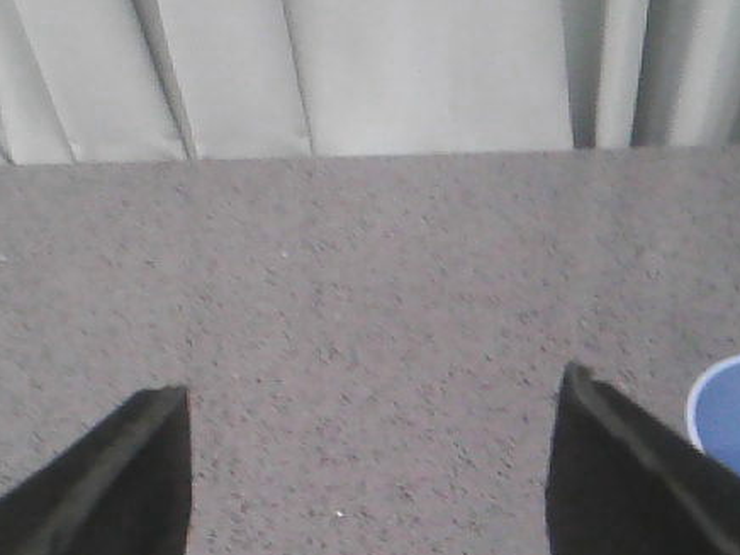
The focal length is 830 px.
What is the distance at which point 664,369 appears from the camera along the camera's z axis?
44.6cm

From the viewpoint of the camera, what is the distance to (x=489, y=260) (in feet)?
1.715

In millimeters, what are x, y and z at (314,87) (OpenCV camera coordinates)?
(-41, -140, 607)

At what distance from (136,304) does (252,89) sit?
0.592 feet

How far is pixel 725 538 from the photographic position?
76 mm

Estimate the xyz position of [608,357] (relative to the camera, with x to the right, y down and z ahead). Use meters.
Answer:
(0.129, 0.043, 0.455)

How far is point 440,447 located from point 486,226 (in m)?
0.185

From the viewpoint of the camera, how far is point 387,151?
0.630 meters

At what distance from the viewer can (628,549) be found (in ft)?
0.302

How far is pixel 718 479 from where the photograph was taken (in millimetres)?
85

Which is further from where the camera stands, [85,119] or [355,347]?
[85,119]

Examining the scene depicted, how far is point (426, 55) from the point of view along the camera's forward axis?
57.8 cm

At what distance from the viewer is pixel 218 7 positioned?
0.542 meters

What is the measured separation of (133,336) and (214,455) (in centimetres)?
10.5

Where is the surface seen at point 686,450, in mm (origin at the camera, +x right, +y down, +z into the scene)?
(34, 19, 91)

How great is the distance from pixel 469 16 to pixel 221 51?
170 millimetres

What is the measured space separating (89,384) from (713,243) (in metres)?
0.383

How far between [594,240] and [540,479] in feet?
0.627

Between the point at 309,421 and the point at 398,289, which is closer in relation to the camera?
the point at 309,421

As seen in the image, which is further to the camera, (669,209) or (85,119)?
(85,119)

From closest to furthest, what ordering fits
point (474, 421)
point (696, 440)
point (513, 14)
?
point (696, 440), point (474, 421), point (513, 14)

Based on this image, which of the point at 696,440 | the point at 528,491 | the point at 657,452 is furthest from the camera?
the point at 528,491

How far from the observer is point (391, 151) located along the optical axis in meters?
0.630
